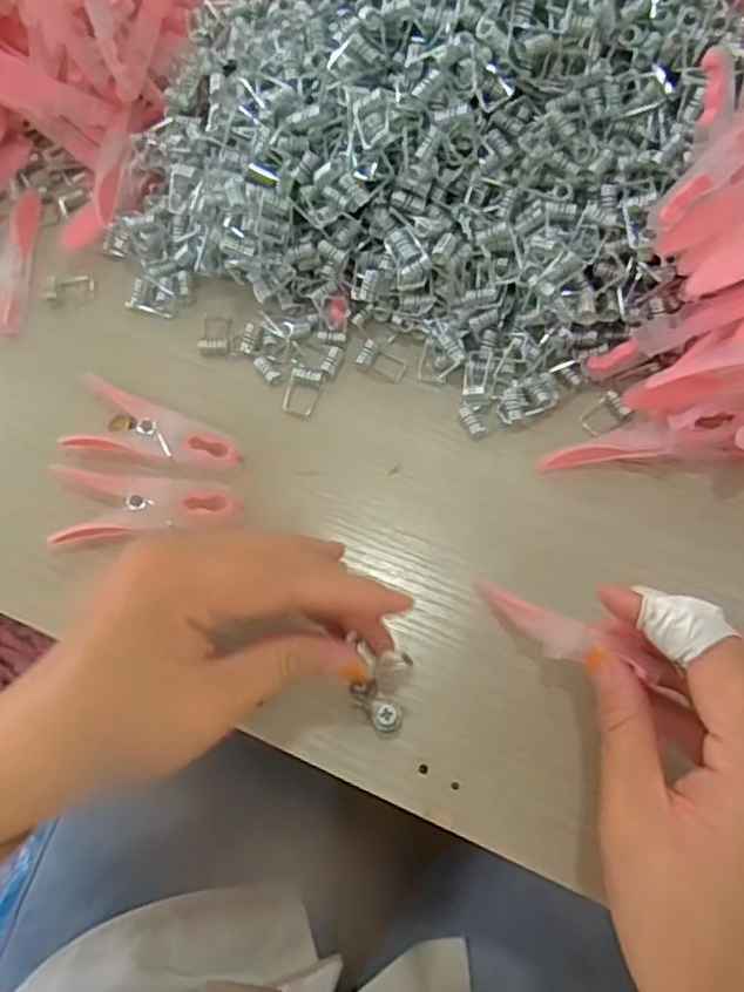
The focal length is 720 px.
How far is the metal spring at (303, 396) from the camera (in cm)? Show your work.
Endpoints: (310, 369), (295, 416)
Physical span: about 2.3 cm
Span in the image = sqrt((310 - 295)^2 + (416 - 369)^2) = 49 px
Depth = focal length * physical span / span in the image = 720 * 2.3 / 49 = 33.8 cm
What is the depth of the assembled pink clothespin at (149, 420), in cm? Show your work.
Endpoints: (88, 385), (241, 453)
Physical span: about 7.5 cm
Span in the image = sqrt((241 - 88)^2 + (453 - 385)^2) = 167 px
Depth = focal length * physical span / span in the image = 720 * 7.5 / 167 = 32.3 cm
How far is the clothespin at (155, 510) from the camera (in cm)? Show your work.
Endpoints: (62, 481), (231, 490)
Physical span: about 7.3 cm
Span in the image = sqrt((231 - 62)^2 + (490 - 481)^2) = 169 px
Depth = focal length * physical span / span in the image = 720 * 7.3 / 169 = 31.1 cm
